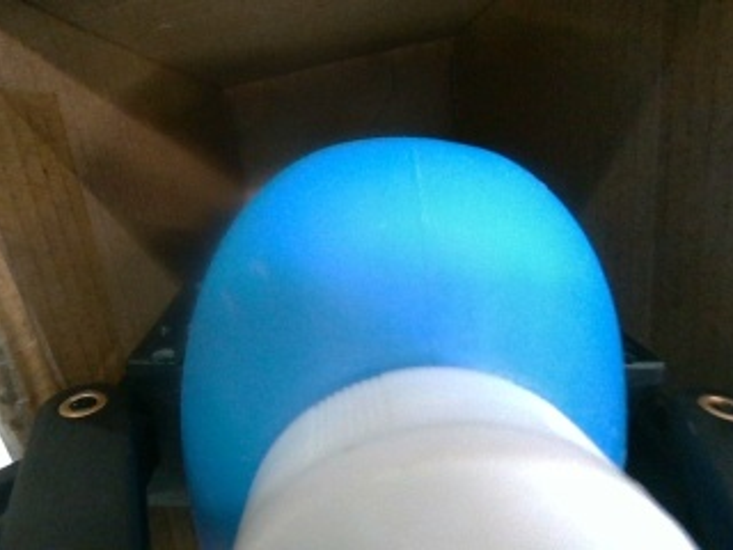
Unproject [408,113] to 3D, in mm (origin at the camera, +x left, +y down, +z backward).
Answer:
(-17, -65, -202)

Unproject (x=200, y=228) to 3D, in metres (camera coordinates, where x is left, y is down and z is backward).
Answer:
(0.048, -0.013, -0.139)

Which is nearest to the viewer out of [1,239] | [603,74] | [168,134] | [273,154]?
[1,239]

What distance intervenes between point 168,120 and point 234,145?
0.071 m

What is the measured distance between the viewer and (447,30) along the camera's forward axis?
0.582ft

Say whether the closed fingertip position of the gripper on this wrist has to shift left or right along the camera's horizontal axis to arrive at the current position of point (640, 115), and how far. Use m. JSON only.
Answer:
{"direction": "right", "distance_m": 0.049}

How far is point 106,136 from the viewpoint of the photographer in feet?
0.294

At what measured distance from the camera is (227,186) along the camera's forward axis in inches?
7.09

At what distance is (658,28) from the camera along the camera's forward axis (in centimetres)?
8.5

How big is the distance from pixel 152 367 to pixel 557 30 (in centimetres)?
11.1

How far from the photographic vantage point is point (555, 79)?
119mm

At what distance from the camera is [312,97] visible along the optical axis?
200 millimetres

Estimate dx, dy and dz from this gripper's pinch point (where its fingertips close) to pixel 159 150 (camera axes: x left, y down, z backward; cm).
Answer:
(5.0, -3.8, -0.3)

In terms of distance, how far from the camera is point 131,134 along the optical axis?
0.334 ft

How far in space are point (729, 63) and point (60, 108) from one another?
0.099 m

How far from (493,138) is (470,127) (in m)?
0.022

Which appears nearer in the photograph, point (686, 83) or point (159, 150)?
point (686, 83)

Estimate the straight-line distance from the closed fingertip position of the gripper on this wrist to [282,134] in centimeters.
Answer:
11.5

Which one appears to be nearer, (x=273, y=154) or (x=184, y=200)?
(x=184, y=200)

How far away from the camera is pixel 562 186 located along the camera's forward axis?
123 millimetres

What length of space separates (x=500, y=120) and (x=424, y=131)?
53 mm

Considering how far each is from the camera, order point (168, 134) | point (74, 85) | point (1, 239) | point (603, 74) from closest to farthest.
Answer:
point (1, 239) < point (74, 85) < point (603, 74) < point (168, 134)

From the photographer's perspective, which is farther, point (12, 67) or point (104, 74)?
point (104, 74)

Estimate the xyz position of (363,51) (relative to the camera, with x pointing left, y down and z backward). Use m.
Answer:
(0.002, -0.083, -0.185)

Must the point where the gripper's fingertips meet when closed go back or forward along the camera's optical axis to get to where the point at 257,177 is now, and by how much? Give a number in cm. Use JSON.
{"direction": "forward", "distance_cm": 9.1}

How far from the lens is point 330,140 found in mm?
204
